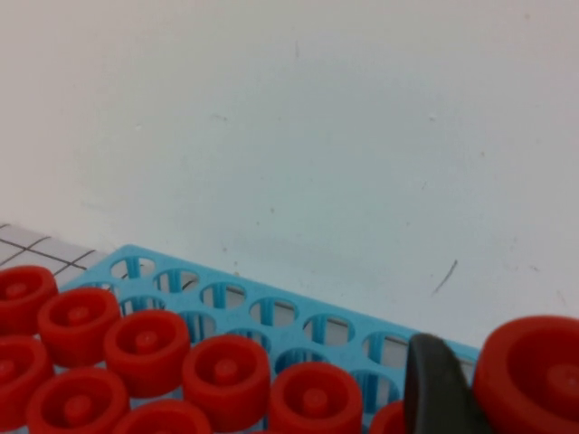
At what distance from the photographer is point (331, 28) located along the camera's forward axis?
29.2 centimetres

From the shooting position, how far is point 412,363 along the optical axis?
0.103 m

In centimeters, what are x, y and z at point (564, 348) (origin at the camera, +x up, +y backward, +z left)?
(-2.5, -11.0, -5.6)

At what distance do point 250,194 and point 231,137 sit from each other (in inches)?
1.56

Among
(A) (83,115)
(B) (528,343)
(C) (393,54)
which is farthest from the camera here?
(A) (83,115)

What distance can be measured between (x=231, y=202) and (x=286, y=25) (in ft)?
0.401

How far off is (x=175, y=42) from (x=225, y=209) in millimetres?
111

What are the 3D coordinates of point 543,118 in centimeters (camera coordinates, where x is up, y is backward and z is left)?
(5.1, -26.6, -12.6)

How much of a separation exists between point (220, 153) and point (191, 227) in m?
0.068

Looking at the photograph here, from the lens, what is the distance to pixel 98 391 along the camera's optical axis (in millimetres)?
173

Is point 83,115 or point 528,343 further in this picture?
point 83,115

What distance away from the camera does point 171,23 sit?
13.07 inches

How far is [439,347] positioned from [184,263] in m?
0.249

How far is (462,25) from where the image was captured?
26.4 centimetres

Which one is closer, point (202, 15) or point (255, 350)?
point (255, 350)

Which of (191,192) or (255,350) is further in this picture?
(191,192)

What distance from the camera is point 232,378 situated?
0.176m

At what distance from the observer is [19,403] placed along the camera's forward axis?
0.570 ft

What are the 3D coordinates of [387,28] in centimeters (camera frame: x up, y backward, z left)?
(10.0, -27.9, -5.3)

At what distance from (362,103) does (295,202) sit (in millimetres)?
79

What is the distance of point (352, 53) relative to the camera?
29.3 cm

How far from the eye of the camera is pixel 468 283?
0.320 m

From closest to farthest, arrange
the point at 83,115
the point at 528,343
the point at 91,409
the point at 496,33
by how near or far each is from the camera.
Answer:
the point at 528,343, the point at 91,409, the point at 496,33, the point at 83,115
